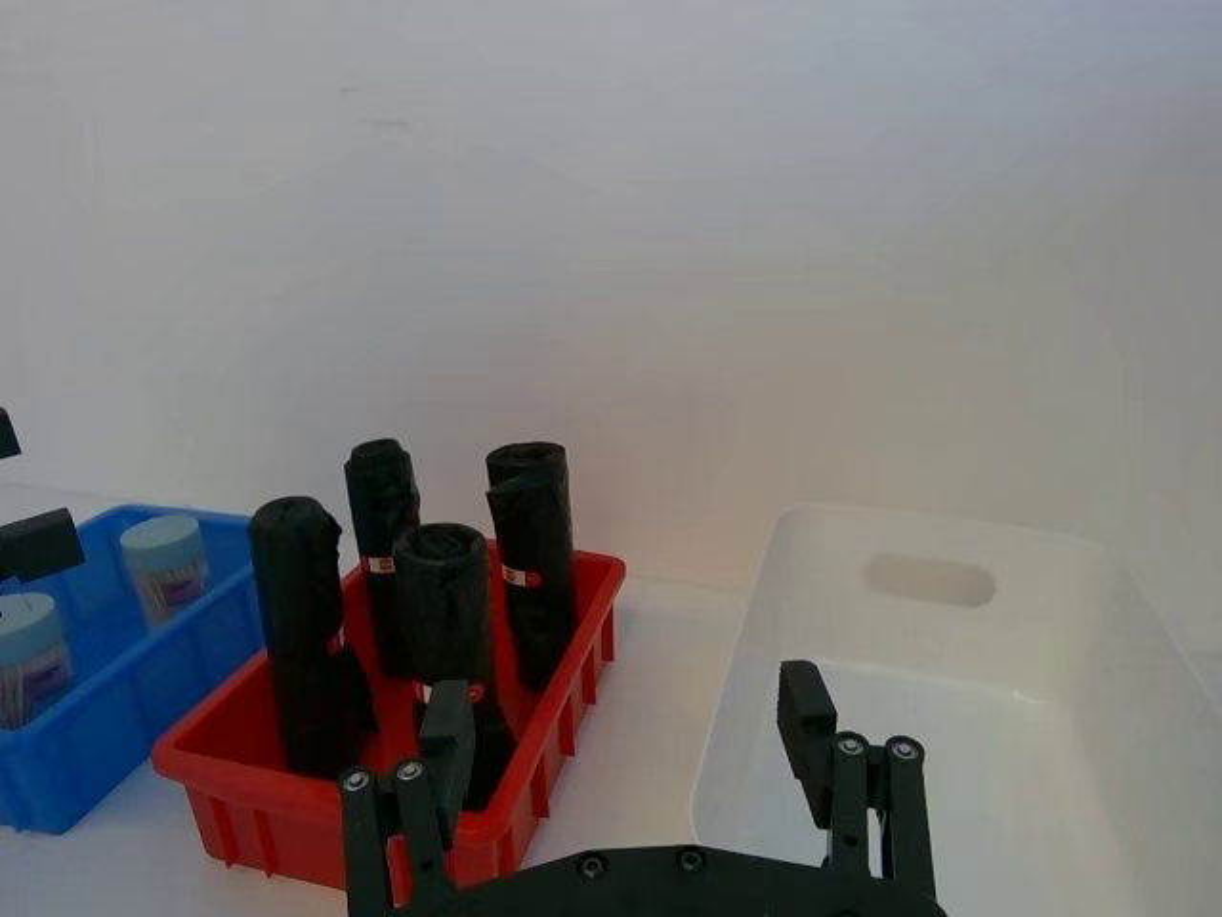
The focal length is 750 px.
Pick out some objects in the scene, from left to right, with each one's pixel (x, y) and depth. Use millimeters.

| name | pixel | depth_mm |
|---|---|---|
| blue plastic basket | [132, 682] | 419 |
| clear jar with lid | [167, 560] | 513 |
| red plastic basket | [228, 757] | 384 |
| black garbage bag roll | [323, 698] | 396 |
| black garbage bag roll | [384, 499] | 452 |
| black garbage bag roll | [442, 570] | 331 |
| black garbage bag roll | [527, 497] | 430 |
| white plastic bin | [1074, 768] | 407 |

